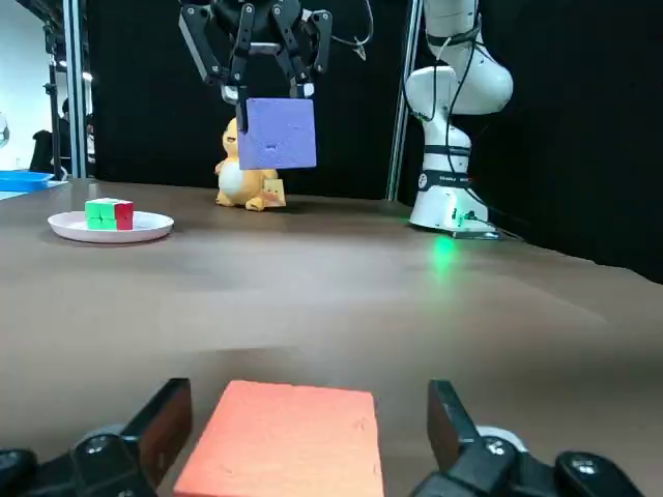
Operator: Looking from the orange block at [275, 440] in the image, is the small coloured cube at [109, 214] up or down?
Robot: Up.
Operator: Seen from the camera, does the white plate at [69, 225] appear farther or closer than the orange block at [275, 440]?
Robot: Farther.
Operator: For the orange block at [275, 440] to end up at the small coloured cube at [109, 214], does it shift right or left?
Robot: Left.
